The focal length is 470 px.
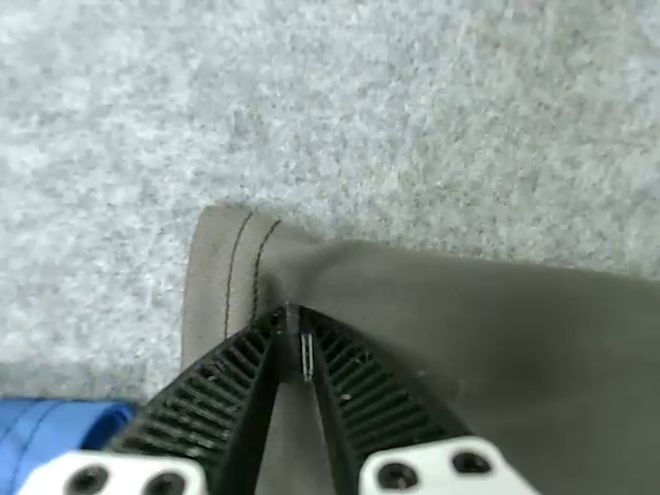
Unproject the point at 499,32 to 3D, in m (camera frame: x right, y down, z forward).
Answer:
(0.042, -0.048, 0.109)

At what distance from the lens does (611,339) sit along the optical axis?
12.1cm

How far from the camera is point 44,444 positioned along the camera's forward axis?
110mm

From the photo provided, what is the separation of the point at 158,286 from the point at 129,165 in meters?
0.03

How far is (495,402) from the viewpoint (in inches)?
4.93

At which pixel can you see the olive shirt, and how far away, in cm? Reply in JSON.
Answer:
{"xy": [463, 321], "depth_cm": 12.1}

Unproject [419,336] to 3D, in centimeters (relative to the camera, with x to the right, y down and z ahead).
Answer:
(2.6, 2.5, 12.2)

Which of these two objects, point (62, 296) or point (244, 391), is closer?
point (244, 391)

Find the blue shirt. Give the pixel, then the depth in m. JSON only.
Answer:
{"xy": [51, 438], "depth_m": 0.110}

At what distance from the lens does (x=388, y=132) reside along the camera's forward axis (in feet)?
0.38

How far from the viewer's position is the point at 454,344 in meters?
0.12

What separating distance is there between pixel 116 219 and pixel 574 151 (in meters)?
0.12

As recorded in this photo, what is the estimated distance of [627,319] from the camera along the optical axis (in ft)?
0.39

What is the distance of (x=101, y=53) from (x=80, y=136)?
2.1 cm

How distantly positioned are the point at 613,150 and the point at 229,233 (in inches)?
3.76

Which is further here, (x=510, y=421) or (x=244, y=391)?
(x=510, y=421)

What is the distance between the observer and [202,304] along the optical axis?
12.0 cm

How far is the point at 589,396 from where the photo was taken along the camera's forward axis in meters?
0.12
